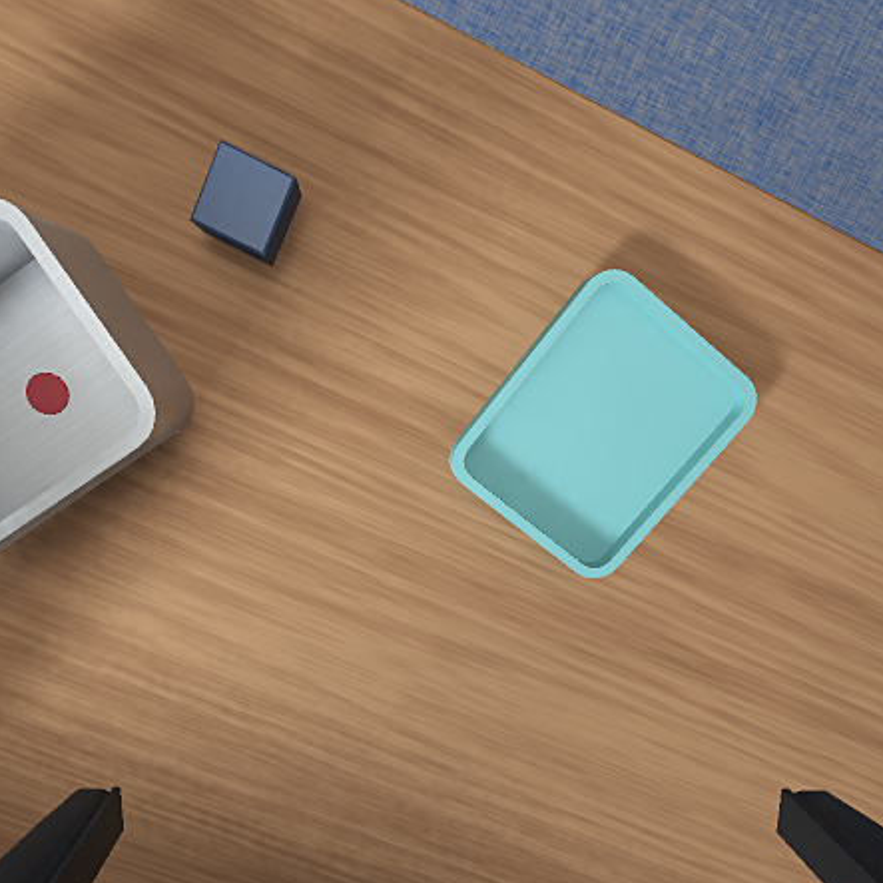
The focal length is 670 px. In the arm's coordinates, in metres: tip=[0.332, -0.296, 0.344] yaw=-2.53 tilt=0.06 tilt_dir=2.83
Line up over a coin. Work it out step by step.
Coin: pixel (46, 393)
Where the gripper would land: (376, 472)
Gap right in the image ≈ -0.196 m
Gap up in the image ≈ 0.051 m
Image right, in the arm's axes = (cos(yaw), sin(yaw)) = (cos(-2.53), sin(-2.53)) = (-0.819, -0.574)
Image up, in the arm's axes = (-sin(yaw), cos(yaw)) = (0.574, -0.819)
Move = gap right · image right + gap up · image up = -0.196 · (-0.819, -0.574) + 0.051 · (0.574, -0.819) = (0.190, 0.071) m
Goal = tip + move = (0.332, -0.296) + (0.190, 0.071) = (0.522, -0.225) m
Distance to move = √(0.190² + 0.071²) = 0.203 m
Lined up to begin with (within 0.02 m)? 0.203 ≥ 0.02, so no
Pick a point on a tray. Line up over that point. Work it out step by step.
Tray: pixel (602, 423)
Where the gripper would land: (376, 472)
Gap right in the image ≈ 0.139 m
Gap up in the image ≈ 0.029 m
Image right, in the arm's axes = (cos(yaw), sin(yaw)) = (cos(-2.53), sin(-2.53)) = (-0.819, -0.574)
Image up, in the arm's axes = (-sin(yaw), cos(yaw)) = (0.574, -0.819)
Move = gap right · image right + gap up · image up = 0.139 · (-0.819, -0.574) + 0.029 · (0.574, -0.819) = (-0.097, -0.104) m
Goal = tip + move = (0.332, -0.296) + (-0.097, -0.104) = (0.235, -0.400) m
Distance to move = √((-0.097)² + (-0.104)²) = 0.142 m
Lined up to begin with (within 0.02 m)? 0.142 ≥ 0.02, so no
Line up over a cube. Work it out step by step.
Cube: pixel (246, 202)
Where the gripper would land: (376, 472)
Gap right in the image ≈ -0.068 m
Gap up in the image ≈ 0.148 m
Image right, in the arm's axes = (cos(yaw), sin(yaw)) = (cos(-2.53), sin(-2.53)) = (-0.819, -0.574)
Image up, in the arm's axes = (-sin(yaw), cos(yaw)) = (0.574, -0.819)
Move = gap right · image right + gap up · image up = -0.068 · (-0.819, -0.574) + 0.148 · (0.574, -0.819) = (0.141, -0.082) m
Goal = tip + move = (0.332, -0.296) + (0.141, -0.082) = (0.473, -0.378) m
Distance to move = √(0.141² + (-0.082)²) = 0.163 m
Lined up to begin with (within 0.02 m)? 0.163 ≥ 0.02, so no
